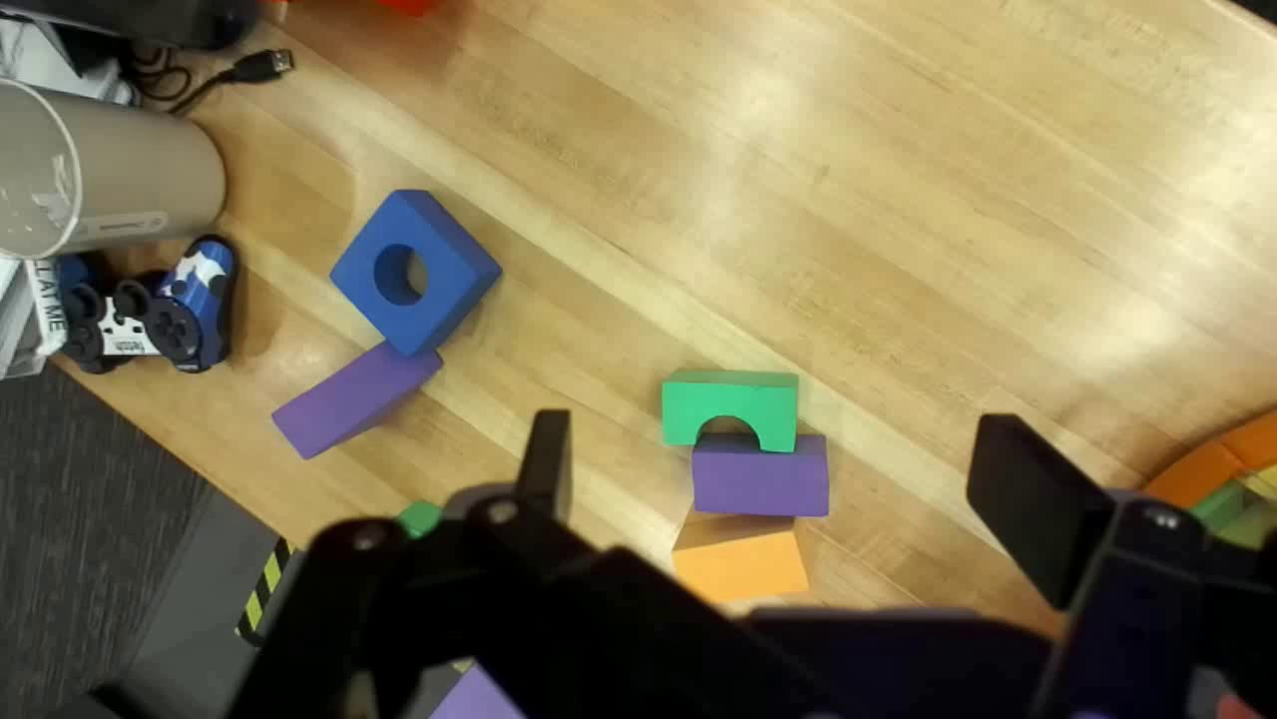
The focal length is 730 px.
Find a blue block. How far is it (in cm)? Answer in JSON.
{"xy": [410, 228], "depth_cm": 44.8}
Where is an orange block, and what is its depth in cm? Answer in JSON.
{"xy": [738, 560], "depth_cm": 44.0}
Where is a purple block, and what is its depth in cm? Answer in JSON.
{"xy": [751, 480], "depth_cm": 42.5}
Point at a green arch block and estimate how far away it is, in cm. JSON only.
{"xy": [702, 392], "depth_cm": 42.5}
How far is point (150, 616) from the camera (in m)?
2.000
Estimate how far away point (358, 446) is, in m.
0.541
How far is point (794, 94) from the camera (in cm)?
41.2
